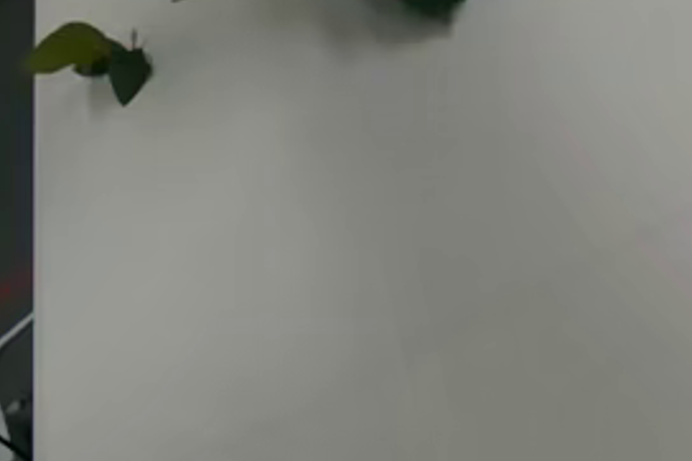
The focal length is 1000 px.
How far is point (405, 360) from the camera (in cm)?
51.4
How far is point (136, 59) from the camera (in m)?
0.759
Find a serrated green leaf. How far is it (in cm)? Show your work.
Pixel: (80, 47)
Edges: (33, 49), (112, 45)
Size in pixels = sqrt((112 - 33)^2 + (49 - 45)^2) = 79 px
Real size: about 5.7 cm
Distance = focal length * real size / size in pixels = 1000 * 5.7 / 79 = 72.2 cm
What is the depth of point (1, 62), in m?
2.484
